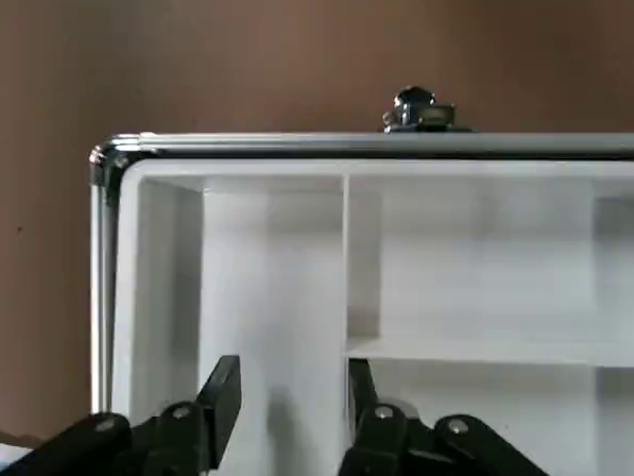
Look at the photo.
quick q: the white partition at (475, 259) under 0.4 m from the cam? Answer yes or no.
yes
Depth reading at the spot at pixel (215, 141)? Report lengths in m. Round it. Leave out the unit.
0.15
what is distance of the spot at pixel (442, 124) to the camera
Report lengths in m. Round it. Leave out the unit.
0.15
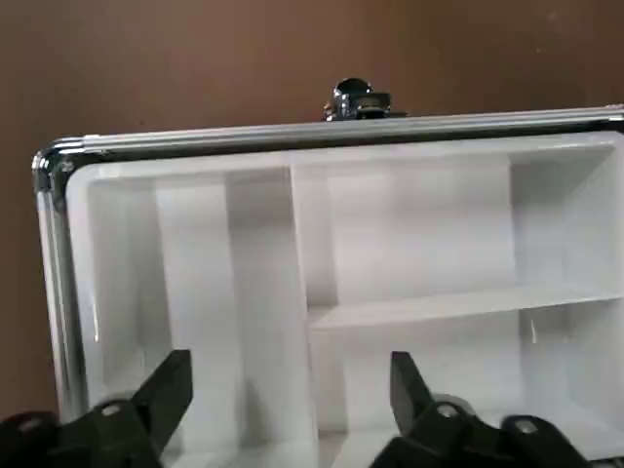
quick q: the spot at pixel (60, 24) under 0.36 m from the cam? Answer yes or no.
yes
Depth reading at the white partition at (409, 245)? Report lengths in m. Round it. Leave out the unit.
0.19
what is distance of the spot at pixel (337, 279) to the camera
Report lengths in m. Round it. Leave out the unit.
0.18
